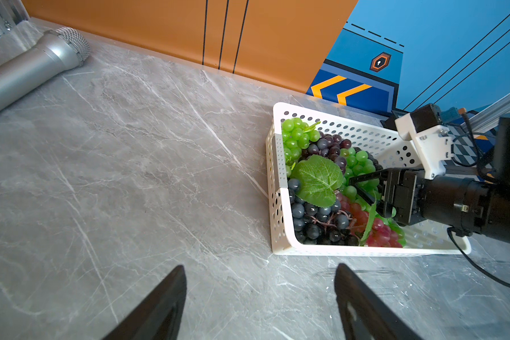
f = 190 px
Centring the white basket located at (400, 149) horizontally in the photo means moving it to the left.
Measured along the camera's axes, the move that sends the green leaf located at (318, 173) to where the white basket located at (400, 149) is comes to 202 millimetres to the right, 41 millimetres up and 116 millimetres forward.
